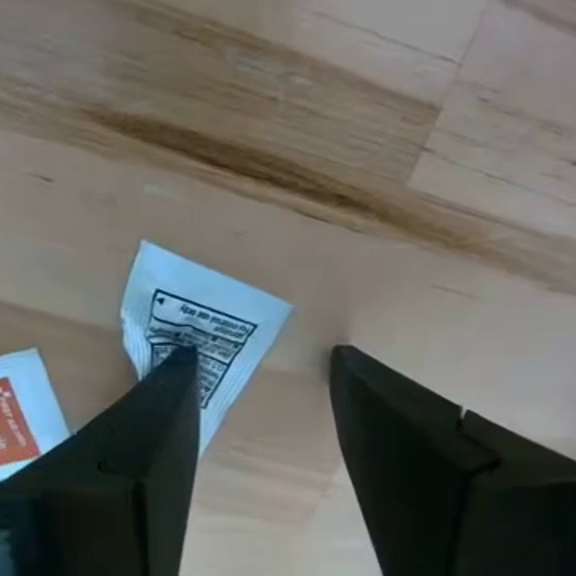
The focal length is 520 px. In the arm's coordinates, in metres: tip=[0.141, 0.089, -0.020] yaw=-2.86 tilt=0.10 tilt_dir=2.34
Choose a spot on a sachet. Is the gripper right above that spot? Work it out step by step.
Sachet: at (196, 340)
Going straight down, the gripper lands at: (278, 375)
Error right in the picture ≈ -0.017 m
Error up in the picture ≈ 0.010 m
Picture right, in the arm's axes = (cos(yaw), sin(yaw)) = (cos(-2.86), sin(-2.86)) = (-0.961, -0.278)
Picture up, in the arm's axes = (-sin(yaw), cos(yaw)) = (0.278, -0.961)
Move = error right × picture right + error up × picture up = -0.017 × (-0.961, -0.278) + 0.010 × (0.278, -0.961) = (0.019, -0.005) m
Target = tip + move = (0.141, 0.089) + (0.019, -0.005) = (0.160, 0.084) m
Length of the move = √(0.019² + (-0.005)²) = 0.01965 m
Lined up (within 0.02 m)? 0.01965 < 0.02, so yes
